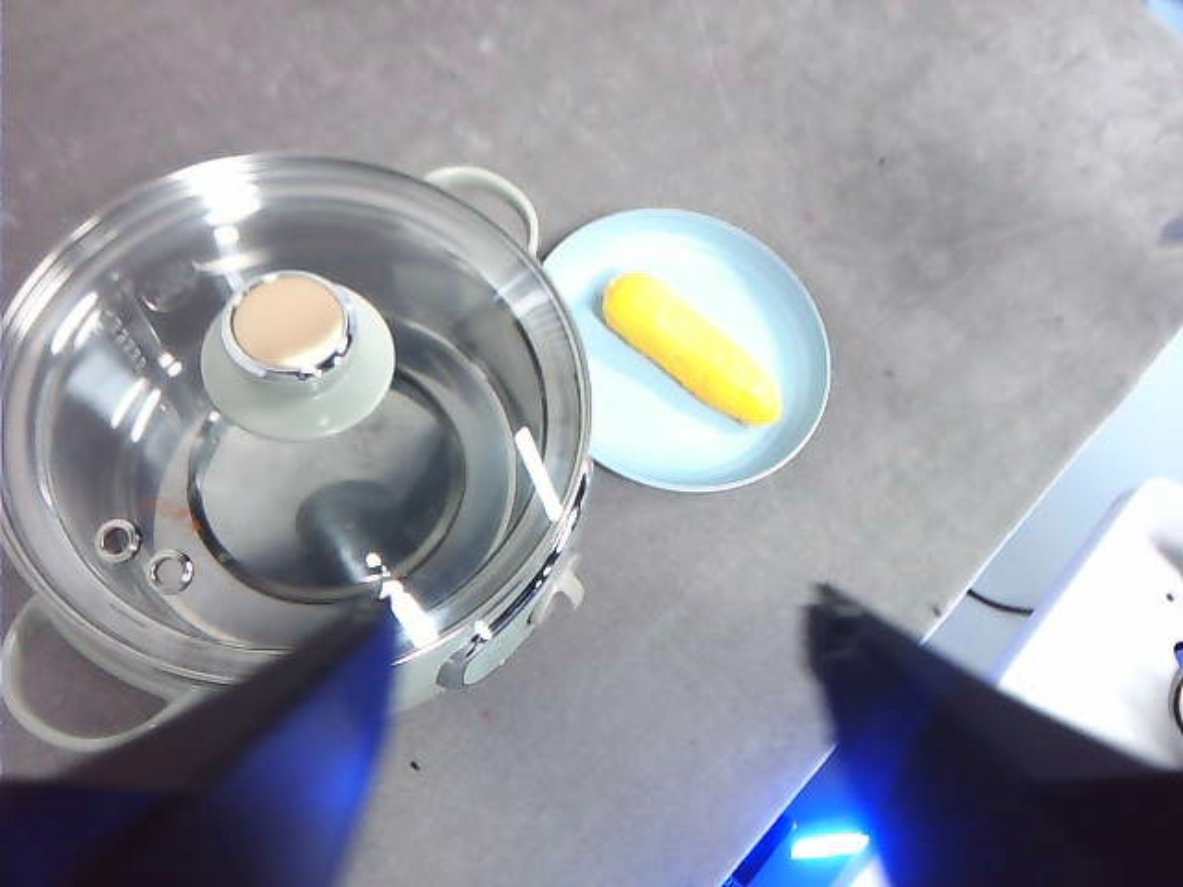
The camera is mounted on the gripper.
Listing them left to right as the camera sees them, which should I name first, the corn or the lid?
The lid
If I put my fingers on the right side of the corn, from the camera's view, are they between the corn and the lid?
No
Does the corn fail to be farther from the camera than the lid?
No
